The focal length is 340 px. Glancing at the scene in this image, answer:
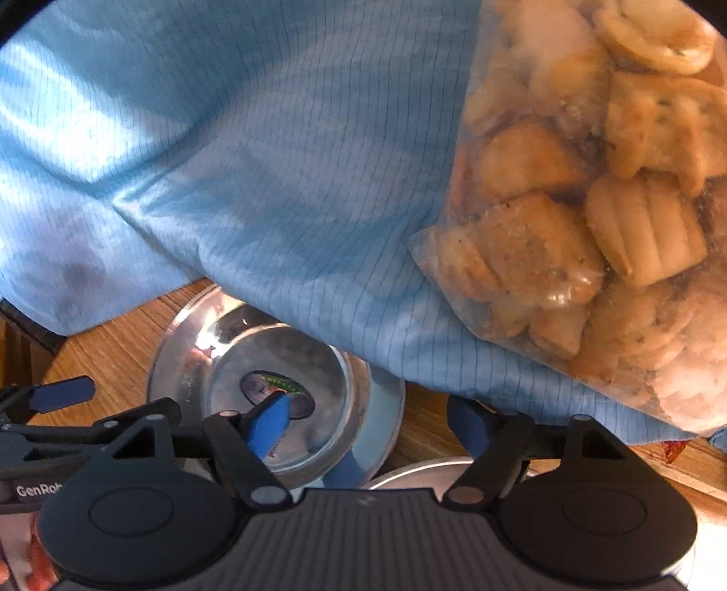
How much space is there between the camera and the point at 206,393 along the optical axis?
18.1 centimetres

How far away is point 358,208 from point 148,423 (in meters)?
0.114

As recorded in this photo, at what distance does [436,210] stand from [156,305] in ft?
0.695

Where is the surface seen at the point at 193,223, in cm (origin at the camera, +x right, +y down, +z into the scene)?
(-9.3, -5.0, 15.8)

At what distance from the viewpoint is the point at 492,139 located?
7.5cm

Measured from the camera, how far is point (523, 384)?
0.101m

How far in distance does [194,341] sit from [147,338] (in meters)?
0.057

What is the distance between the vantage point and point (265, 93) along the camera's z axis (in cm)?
14.0

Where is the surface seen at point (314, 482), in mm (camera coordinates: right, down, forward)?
(-27, 83, 152)

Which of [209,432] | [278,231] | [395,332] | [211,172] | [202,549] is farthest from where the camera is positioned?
[211,172]

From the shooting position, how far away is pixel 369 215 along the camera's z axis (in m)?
0.136

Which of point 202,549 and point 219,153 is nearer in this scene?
point 202,549

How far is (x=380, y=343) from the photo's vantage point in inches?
4.44

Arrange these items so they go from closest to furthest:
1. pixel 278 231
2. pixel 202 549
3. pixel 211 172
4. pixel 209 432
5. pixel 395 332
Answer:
1. pixel 202 549
2. pixel 209 432
3. pixel 395 332
4. pixel 278 231
5. pixel 211 172

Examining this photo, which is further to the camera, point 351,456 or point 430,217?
point 351,456

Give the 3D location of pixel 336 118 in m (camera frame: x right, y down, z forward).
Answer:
(-0.014, -0.092, 0.136)

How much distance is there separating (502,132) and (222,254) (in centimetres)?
12.9

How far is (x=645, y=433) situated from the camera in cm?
8.4

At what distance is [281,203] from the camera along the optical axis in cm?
15.0

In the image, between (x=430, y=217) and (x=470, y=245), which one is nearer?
(x=470, y=245)

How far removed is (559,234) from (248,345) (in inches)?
6.87

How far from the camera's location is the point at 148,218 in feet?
0.570

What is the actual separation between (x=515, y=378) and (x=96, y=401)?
10.43 inches
